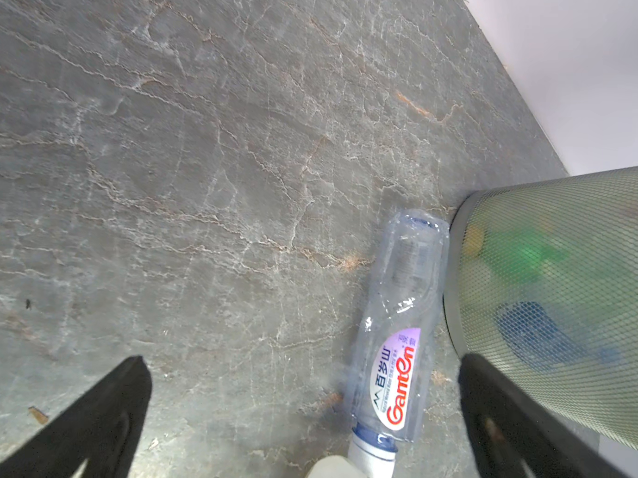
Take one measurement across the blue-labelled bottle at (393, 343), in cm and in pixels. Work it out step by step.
Actual size ~ 5.5 cm
Opposite edges: (357, 337), (433, 351)
Size in the image = sqrt((433 - 357)**2 + (351 - 337)**2) = 77 px
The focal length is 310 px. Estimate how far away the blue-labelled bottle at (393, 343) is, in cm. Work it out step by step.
Distance = focal length * actual size / size in the image = 310 * 5.5 / 77 = 22.1 cm
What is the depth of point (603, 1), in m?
0.38
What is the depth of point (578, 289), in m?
0.24
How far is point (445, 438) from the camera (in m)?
0.32
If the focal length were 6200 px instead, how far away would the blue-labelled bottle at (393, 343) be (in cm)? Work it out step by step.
Distance = focal length * actual size / size in the image = 6200 * 5.5 / 77 = 442.9 cm
